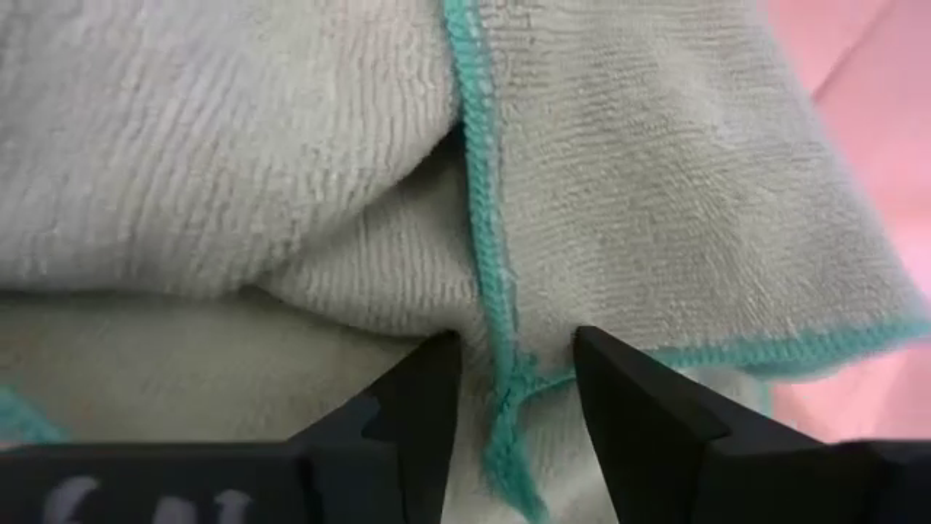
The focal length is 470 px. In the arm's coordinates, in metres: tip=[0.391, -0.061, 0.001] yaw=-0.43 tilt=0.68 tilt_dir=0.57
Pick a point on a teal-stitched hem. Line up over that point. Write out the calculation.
Teal-stitched hem: pixel (501, 386)
Spot straight below the gripper: (513, 349)
Error right in the picture ≈ -0.005 m
Error up in the picture ≈ -0.008 m
Picture right, in the arm's axes = (cos(yaw), sin(yaw)) = (cos(-0.43), sin(-0.43)) = (0.909, -0.417)
Picture up, in the arm's axes = (-sin(yaw), cos(yaw)) = (0.417, 0.909)
Move = error right · picture right + error up · picture up = -0.005 · (0.909, -0.417) + (-0.008) · (0.417, 0.909) = (-0.008, -0.005) m
Goal = tip + move = (0.391, -0.061) + (-0.008, -0.005) = (0.383, -0.066) m
Length of the move = √((-0.008)² + (-0.005)²) = 0.009 m
Already lined up (within 0.02 m)? 0.009 < 0.02, so yes
